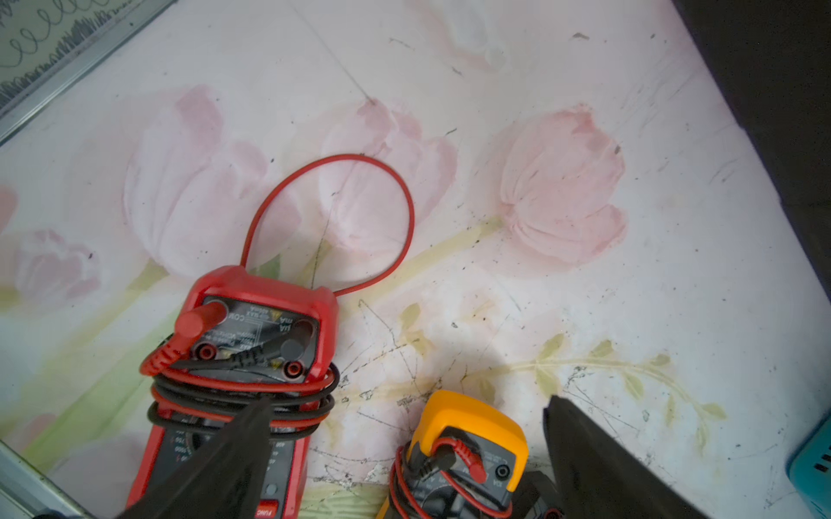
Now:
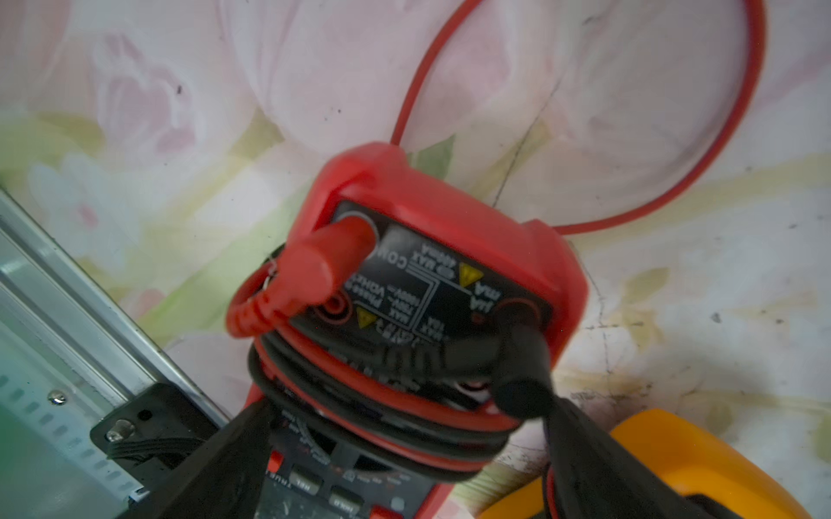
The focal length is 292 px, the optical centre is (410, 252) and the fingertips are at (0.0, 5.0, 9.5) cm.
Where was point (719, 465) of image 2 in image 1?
[455, 405]
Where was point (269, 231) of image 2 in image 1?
[159, 334]
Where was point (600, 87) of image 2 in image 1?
[349, 220]
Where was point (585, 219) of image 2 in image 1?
[358, 283]
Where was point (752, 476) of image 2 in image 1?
[476, 407]
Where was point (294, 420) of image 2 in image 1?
[183, 440]
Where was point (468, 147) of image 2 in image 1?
[288, 259]
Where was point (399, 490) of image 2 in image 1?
[269, 476]
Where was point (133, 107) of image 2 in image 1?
[50, 271]
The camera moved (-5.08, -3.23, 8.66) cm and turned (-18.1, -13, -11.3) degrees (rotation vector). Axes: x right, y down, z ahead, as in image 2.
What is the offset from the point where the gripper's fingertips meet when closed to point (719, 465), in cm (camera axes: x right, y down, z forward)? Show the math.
In image 1: (455, 405)
Lens distortion: small
Corrected for the turn = (455, 405) rotated by (18.1, 13, 11.3) degrees = (496, 317)
Parallax in x = 496 - 719 = -223 px
Pixels from centre = 496 - 410 = 86 px
Depth = (focal length · move right - pixels from centre · move ahead) / parallax = (292 · (-5.08) - 86 · 8.66) / (-223) = (-1483.36 - 744.76) / (-223) = -2228.12 / (-223) = 10.0 cm
Right of the camera ≈ 10.6 cm
Down from the camera ≈ 6.8 cm
From the fingertips = (right, down, depth) - fingertips = (10.6, 6.8, 10.0) - (0.0, 5.0, 9.5) = (10.6, 1.8, 0.5) cm
Between the fingers? no
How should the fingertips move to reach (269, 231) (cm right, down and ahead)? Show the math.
In image 1: (159, 334)
Lens distortion: small, but non-square pixels can throw off triangulation
Depth by eye ≈ 12.9 cm
Right of the camera = (x - centre x) · depth / focal length = (269 - 410) · 12.9 / 292 = -6.2 cm
Down from the camera = (y - centre y) · depth / focal length = (231 - 252) · 12.9 / 292 = -0.9 cm
From the fingertips = (right, down, depth) - fingertips = (-6.2, -0.9, 12.9) - (0.0, 5.0, 9.5) = (-6.2, -5.9, 3.4) cm
Between the fingers? no
